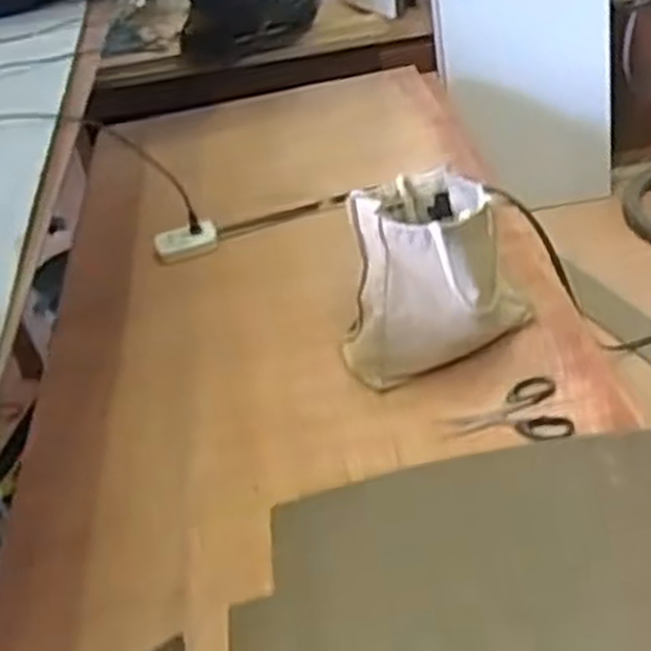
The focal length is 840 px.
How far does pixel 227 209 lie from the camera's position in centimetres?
121.4

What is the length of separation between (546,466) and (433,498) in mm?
108

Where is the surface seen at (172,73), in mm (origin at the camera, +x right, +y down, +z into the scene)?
(-296, -488, 1645)

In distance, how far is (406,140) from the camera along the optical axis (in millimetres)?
1370

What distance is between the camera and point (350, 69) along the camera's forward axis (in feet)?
5.54

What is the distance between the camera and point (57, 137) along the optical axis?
890mm

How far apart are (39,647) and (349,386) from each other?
1.275ft

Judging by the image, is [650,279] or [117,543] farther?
[650,279]

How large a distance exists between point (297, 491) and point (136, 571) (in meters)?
0.16

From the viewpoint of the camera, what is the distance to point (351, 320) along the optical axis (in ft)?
3.26

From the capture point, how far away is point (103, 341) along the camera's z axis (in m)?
1.03

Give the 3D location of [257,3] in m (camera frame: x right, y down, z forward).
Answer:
(-0.131, -0.626, 1.649)

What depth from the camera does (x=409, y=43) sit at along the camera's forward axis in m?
1.72

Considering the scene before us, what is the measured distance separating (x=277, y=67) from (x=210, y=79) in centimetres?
13.7

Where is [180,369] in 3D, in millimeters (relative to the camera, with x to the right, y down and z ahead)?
(-170, 51, 987)

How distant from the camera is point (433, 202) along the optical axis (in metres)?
0.98

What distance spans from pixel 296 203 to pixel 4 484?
55.5cm

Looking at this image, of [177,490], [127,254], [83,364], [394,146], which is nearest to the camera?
[177,490]

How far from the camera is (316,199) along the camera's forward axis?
48.85 inches

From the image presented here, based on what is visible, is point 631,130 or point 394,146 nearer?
point 394,146

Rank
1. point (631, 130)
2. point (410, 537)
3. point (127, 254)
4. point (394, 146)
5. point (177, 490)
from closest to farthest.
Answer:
point (410, 537)
point (177, 490)
point (127, 254)
point (394, 146)
point (631, 130)

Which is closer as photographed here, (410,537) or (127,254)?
(410,537)

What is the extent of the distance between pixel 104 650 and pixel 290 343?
16.36 inches
